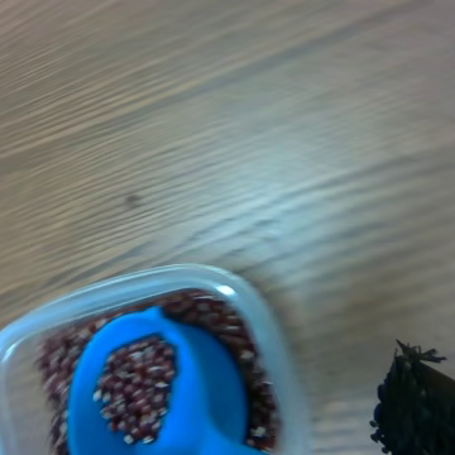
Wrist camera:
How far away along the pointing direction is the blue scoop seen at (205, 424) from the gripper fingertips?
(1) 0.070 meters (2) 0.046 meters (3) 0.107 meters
(2)

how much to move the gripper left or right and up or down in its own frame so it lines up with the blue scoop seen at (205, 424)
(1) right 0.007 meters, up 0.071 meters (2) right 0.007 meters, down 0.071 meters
(2)

